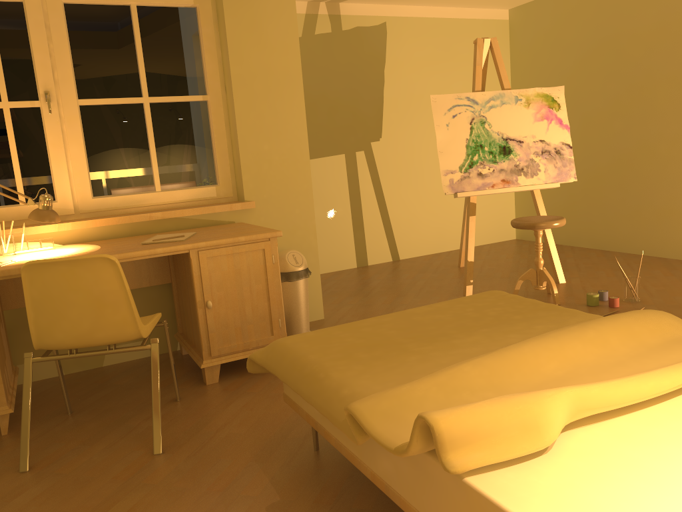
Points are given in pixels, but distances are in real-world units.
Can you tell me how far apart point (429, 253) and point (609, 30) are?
8.39ft

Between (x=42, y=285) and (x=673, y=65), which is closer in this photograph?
(x=42, y=285)

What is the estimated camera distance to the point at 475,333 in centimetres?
207

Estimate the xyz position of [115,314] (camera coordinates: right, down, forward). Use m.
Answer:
(-0.88, 0.23, 2.31)

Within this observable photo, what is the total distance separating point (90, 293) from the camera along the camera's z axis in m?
2.26

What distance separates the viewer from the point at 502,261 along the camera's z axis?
5.35 metres

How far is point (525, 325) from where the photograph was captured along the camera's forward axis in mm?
2113

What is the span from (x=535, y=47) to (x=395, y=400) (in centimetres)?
532

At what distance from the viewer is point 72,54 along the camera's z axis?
128 inches

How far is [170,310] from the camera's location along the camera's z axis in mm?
3509

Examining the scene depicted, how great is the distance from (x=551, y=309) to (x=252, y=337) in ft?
4.89

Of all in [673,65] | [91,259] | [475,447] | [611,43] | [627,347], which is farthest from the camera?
[611,43]

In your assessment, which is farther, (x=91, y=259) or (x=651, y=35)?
(x=651, y=35)

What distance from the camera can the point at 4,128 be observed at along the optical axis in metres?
3.15

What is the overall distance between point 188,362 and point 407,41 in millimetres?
3802

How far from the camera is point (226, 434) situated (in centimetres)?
240

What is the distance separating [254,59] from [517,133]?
199cm

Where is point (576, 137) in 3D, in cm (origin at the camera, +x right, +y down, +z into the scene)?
(222, -112, 558)

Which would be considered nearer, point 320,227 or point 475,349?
point 475,349

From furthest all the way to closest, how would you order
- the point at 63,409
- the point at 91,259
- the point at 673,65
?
the point at 673,65
the point at 63,409
the point at 91,259

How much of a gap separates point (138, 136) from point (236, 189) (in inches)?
26.0

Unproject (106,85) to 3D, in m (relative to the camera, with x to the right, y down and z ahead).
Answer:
(-1.33, -0.97, 3.35)

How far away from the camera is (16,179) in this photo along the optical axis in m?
3.19
